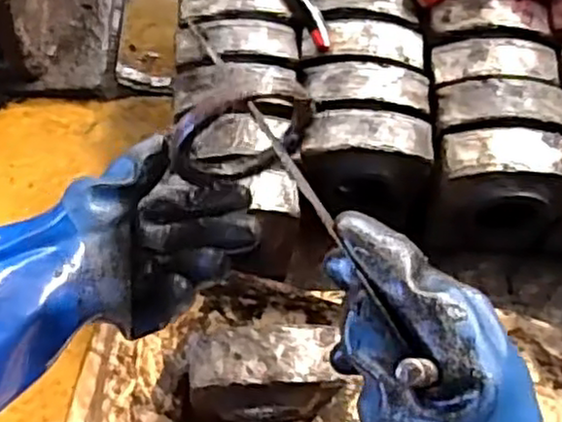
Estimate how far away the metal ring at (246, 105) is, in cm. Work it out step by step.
Endpoints: (168, 136), (303, 136)
True span ≈ 8.0 cm
Span in the image = 303 − 168 = 135 px
Focal length ≈ 700 px
Depth = focal length × true span ÷ span in the image = 700 × 8.0 ÷ 135 = 41.5 cm
